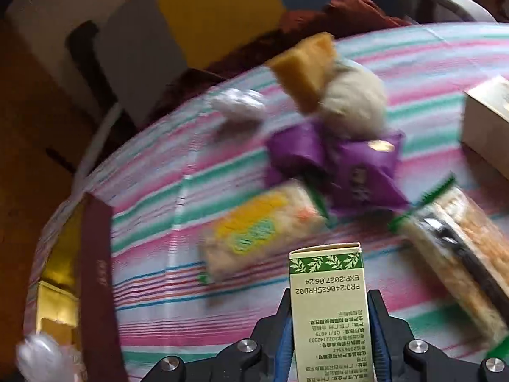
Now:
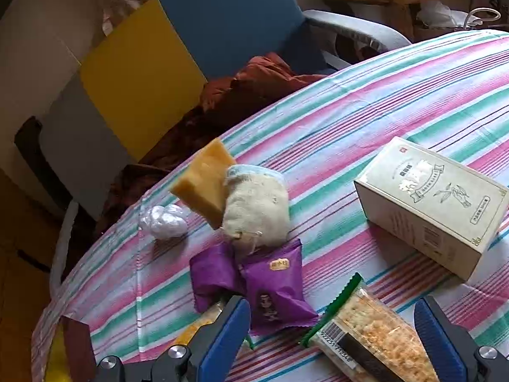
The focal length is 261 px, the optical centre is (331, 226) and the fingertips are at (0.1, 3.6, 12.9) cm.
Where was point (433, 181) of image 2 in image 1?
out of view
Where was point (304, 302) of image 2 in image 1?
[398, 188]
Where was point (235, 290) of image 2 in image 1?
[322, 168]
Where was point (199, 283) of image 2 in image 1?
[282, 152]
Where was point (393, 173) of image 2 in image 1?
[500, 97]
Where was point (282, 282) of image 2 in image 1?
[382, 162]
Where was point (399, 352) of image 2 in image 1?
[491, 250]
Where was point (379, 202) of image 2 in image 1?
[485, 118]
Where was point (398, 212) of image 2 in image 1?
[500, 129]
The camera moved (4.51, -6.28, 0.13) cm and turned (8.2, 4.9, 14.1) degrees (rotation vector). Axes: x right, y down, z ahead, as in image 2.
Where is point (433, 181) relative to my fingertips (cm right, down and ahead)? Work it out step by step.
In image 1: out of view, so can't triangulate
Depth ≈ 15.3 cm
Right of the camera ≈ 6.4 cm
Down from the camera ≈ -2.8 cm
From the fingertips = (right, down, depth) - fingertips = (6.4, -2.8, 15.3) - (0.1, 3.6, 12.9) = (6.3, -6.4, 2.4) cm
Is that point where the fingertips would close? no
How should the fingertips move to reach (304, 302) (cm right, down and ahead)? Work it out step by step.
In image 1: (398, 188)
Lens distortion: small
Without the rotation = (398, 188) rotated by (-8.2, -4.9, -14.1) degrees = (368, 214)
Shift in y = 214 - 302 = -88 px
Pixels from centre = 214 - 226 = -12 px
Depth = (focal length · move down - pixels from centre · move ahead) / shift = (261 · (-6.28) - (-12) · 0.13) / (-88) = (-1639.08 - (-1.56)) / (-88) = -1637.52 / (-88) = 18.6 cm
Right of the camera ≈ -2.0 cm
Down from the camera ≈ 5.6 cm
From the fingertips = (right, down, depth) - fingertips = (-2.0, 5.6, 18.6) - (0.1, 3.6, 12.9) = (-2.1, 2.0, 5.7) cm
Is that point where the fingertips would close? no
